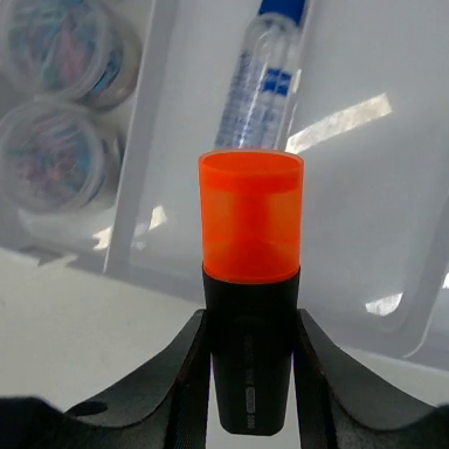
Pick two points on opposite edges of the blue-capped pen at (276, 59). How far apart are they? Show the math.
True span ≈ 3.3 cm
Endpoints: (240, 52), (299, 65)
Apparent span = √((299 - 240)² + (65 - 52)²) = 60 px
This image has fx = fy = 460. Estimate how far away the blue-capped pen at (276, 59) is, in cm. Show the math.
Depth = focal length · true span / apparent span = 460 · 3.3 / 60 = 25.3 cm
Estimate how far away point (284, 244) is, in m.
0.115
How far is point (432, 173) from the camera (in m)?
0.264
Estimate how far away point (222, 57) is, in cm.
26.7
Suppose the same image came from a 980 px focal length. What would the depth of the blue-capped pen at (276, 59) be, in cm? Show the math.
Depth = focal length · true span / apparent span = 980 · 3.3 / 60 = 53.9 cm
